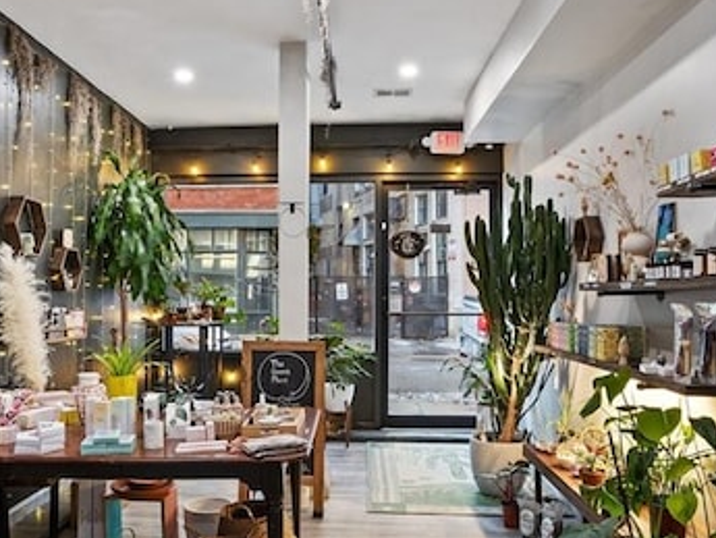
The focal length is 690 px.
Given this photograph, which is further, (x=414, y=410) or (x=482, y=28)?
(x=414, y=410)

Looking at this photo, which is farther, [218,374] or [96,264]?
[218,374]

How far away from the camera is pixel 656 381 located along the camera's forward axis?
252 cm

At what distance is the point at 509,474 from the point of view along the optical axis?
4133mm

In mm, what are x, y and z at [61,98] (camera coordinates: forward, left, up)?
(4668, 2044, 1165)

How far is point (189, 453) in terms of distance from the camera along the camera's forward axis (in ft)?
8.52

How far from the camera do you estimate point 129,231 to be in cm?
521

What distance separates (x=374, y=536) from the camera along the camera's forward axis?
381 cm

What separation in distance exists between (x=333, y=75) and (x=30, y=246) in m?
2.25

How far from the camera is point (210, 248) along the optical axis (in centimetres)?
695

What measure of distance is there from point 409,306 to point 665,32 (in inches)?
152

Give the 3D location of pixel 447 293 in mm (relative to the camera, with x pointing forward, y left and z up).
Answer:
(6699, -846, -249)

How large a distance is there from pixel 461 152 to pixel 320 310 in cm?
202

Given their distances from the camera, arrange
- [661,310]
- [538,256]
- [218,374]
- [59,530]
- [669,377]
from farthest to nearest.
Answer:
[218,374]
[538,256]
[59,530]
[661,310]
[669,377]

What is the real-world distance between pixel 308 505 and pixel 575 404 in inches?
71.7

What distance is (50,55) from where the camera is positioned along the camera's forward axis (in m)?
4.47

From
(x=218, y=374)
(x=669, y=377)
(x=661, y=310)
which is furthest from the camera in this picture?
(x=218, y=374)

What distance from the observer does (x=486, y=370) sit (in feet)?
15.9

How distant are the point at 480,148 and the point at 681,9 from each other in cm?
362

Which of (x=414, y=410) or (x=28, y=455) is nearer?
(x=28, y=455)

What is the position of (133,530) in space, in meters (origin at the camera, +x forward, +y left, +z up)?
(3.79, 1.28, -1.49)

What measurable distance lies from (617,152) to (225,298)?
3.72 m

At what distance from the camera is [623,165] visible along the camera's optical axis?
369 cm
